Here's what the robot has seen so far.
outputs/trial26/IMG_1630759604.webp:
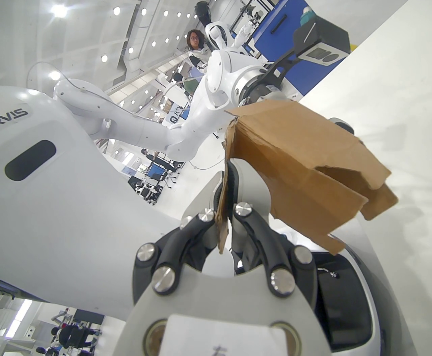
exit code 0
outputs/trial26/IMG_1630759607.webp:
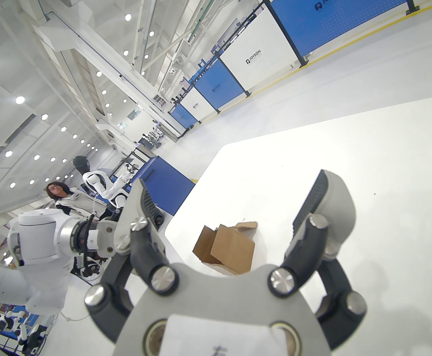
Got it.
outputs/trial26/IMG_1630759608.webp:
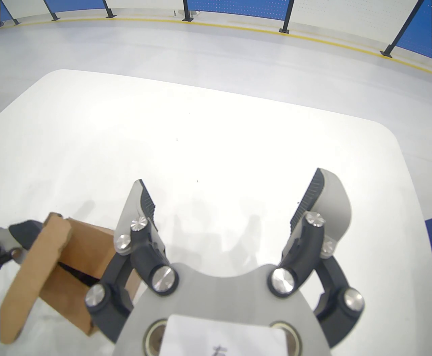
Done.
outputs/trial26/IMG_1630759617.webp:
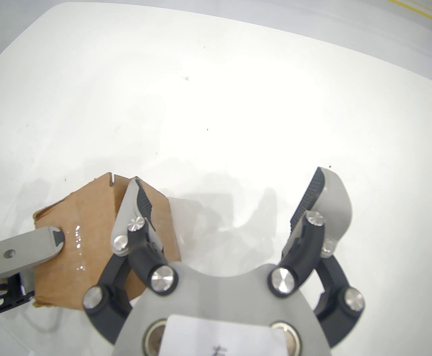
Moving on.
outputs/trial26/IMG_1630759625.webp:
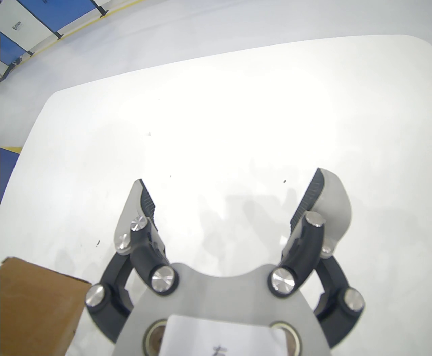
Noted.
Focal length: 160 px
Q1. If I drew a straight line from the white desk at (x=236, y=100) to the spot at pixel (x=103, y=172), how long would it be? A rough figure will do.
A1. 0.3m.

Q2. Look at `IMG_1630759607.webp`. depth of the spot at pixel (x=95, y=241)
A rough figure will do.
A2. 0.3m.

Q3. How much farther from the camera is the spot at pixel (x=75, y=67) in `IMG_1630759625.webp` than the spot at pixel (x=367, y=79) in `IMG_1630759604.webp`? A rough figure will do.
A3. 1.7m.

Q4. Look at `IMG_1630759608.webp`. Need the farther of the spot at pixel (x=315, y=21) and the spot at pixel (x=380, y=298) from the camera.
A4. The spot at pixel (x=315, y=21).

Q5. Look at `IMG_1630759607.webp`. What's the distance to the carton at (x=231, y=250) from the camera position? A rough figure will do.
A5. 0.4m.

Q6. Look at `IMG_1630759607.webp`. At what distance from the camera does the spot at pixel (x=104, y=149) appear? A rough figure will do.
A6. 6.1m.

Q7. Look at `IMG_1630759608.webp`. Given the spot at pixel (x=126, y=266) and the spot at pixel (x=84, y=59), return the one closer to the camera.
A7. The spot at pixel (x=126, y=266).

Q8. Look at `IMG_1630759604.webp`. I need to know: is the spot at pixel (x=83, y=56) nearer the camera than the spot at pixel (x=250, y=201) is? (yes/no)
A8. No.

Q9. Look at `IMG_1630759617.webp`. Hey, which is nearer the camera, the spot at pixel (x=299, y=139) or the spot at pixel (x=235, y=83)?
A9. The spot at pixel (x=299, y=139).

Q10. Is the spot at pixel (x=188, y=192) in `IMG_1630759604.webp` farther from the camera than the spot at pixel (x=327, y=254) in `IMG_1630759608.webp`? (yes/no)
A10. Yes.

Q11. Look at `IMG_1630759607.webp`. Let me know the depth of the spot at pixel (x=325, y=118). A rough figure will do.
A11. 1.6m.

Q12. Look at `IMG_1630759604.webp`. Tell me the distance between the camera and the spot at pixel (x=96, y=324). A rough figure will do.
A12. 2.9m.

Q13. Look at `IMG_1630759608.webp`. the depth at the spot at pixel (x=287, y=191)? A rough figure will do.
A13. 0.3m.

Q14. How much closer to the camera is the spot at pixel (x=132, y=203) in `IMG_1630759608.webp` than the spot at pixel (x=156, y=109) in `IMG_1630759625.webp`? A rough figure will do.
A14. 0.2m.

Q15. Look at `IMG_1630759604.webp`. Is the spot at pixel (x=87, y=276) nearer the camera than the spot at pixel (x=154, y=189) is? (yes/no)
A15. Yes.

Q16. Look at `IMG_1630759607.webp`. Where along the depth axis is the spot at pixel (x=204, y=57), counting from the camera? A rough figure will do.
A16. 4.9m.

